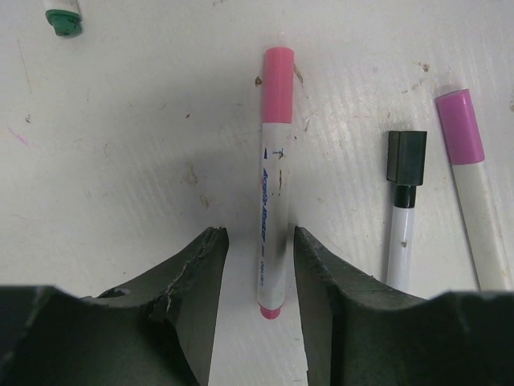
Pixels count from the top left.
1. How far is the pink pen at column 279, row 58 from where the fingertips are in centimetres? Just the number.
7.9
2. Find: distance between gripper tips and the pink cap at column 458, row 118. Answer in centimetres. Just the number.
10.0
